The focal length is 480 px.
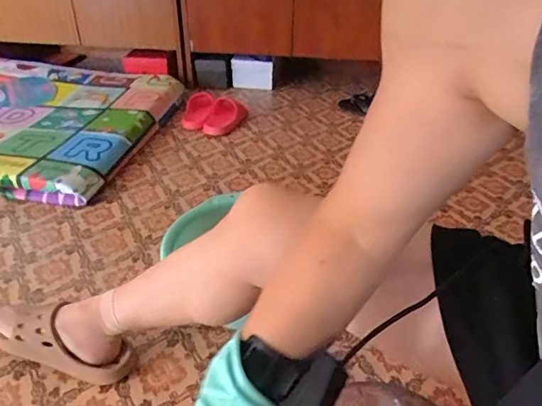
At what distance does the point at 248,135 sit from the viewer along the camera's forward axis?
4.950 ft

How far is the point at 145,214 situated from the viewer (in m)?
1.149

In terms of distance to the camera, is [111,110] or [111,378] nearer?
[111,378]

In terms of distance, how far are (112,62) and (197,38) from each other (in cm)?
48.7

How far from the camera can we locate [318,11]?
1680 mm

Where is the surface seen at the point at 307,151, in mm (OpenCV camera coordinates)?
(108, -154, 1431)

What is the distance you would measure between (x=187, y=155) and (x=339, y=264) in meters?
1.058

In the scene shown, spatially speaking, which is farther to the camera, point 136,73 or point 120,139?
point 136,73

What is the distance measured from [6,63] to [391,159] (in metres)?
1.784

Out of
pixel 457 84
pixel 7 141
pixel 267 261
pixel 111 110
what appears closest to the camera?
pixel 457 84

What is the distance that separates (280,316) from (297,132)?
1176 millimetres

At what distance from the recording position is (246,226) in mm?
565

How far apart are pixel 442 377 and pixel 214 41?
1.529 m

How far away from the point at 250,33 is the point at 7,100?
2.783 ft

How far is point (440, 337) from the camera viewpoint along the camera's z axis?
472 millimetres

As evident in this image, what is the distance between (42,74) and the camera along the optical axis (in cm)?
166.5

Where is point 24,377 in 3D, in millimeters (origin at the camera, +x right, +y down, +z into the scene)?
(-398, 283, 773)

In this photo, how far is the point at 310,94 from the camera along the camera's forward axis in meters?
1.732

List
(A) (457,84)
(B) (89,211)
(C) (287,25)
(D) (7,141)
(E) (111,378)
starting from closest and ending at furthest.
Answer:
(A) (457,84) < (E) (111,378) < (B) (89,211) < (D) (7,141) < (C) (287,25)

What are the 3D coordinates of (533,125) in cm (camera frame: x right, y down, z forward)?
(13.3, -4.0, 24.3)

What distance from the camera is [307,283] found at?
0.401 m

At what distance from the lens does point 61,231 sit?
108.3 centimetres

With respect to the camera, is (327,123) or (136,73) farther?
(136,73)
